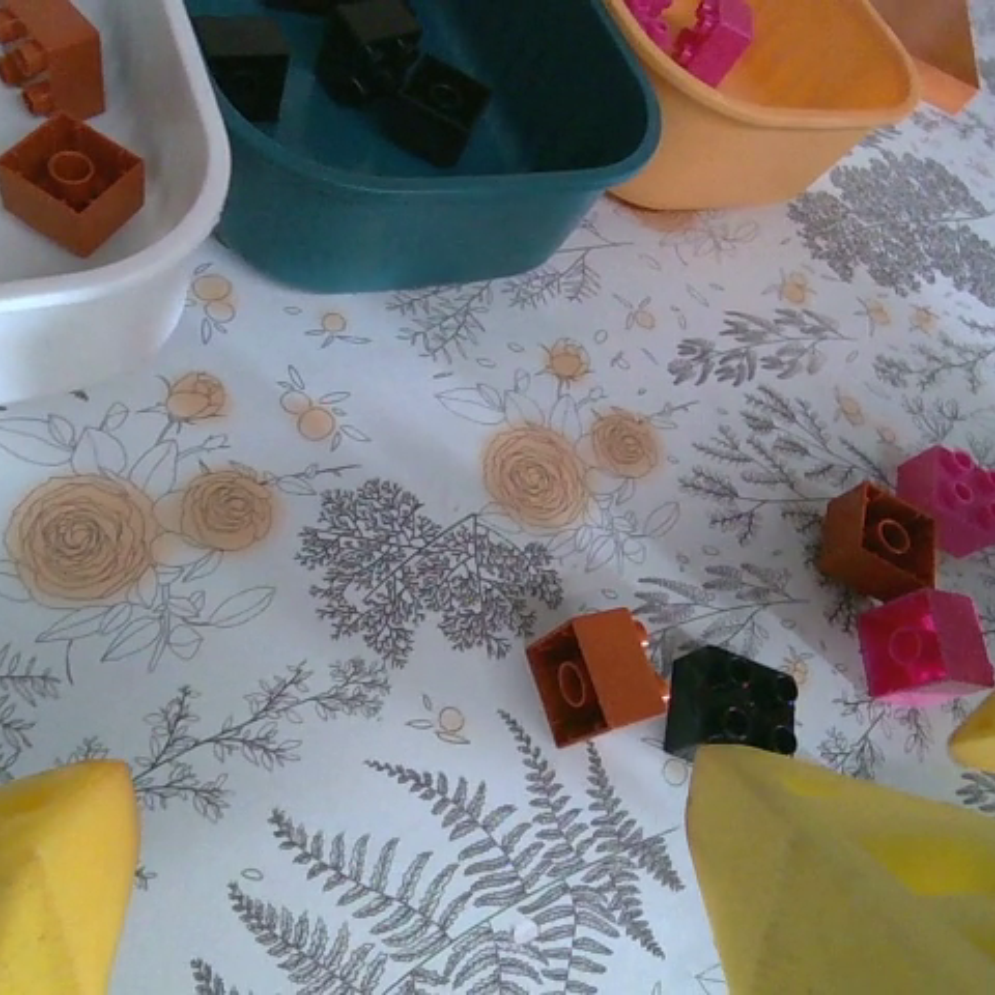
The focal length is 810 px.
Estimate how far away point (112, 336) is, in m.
0.213
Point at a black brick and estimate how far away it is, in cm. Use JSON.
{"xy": [732, 701], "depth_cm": 23.9}
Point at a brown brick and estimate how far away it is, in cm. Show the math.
Pixel: (598, 672)
Edge pixels: (579, 617), (615, 727)
Apparent size = √((615 − 579)² + (727 − 617)²) = 116 px
Physical size ≈ 3.0 cm
Depth = focal length × physical size ÷ apparent size = 810 × 3.0 ÷ 116 = 20.9 cm
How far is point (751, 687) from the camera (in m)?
0.243
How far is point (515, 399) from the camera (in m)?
0.292
